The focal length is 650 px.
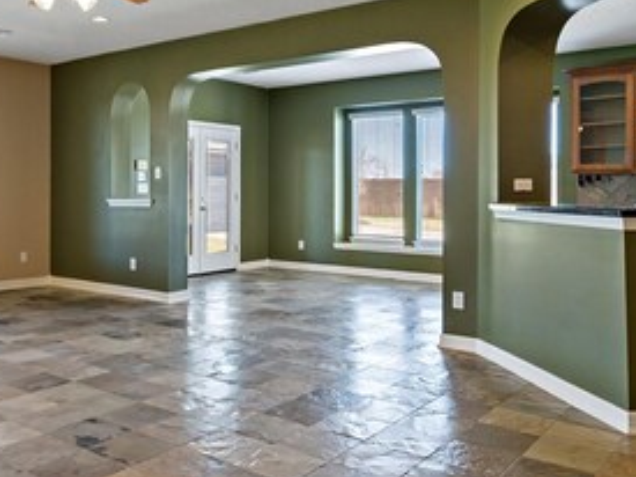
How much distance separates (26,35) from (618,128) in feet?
20.7

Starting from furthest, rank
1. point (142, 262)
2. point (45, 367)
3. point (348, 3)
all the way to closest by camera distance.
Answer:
point (142, 262), point (348, 3), point (45, 367)

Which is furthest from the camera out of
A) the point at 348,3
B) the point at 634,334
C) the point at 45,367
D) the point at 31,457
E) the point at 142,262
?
the point at 142,262

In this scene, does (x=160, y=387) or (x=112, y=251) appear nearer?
(x=160, y=387)

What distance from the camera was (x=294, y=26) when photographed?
5.81 metres

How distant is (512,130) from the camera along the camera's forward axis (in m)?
4.85

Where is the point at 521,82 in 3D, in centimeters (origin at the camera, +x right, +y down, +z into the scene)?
(140, -113, 481)

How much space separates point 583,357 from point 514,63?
207 centimetres

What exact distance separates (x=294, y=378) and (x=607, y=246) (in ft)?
6.52

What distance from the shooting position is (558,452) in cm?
331

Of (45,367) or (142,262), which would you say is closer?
(45,367)

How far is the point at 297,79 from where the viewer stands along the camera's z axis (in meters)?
9.32

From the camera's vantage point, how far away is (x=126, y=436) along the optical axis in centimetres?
321

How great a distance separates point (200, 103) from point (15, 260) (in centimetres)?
327

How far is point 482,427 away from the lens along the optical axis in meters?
3.59

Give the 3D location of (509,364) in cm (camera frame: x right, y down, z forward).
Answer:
(125, 83, 472)

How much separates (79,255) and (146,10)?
11.5 ft

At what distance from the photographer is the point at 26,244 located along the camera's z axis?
7699mm

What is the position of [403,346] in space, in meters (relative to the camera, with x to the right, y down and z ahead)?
(0.62, 0.82, 5.31)

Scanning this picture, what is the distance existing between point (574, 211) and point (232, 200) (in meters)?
6.24

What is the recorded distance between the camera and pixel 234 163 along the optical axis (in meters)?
9.57

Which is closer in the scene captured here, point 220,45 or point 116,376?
point 116,376

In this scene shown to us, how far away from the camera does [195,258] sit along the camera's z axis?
9085 millimetres
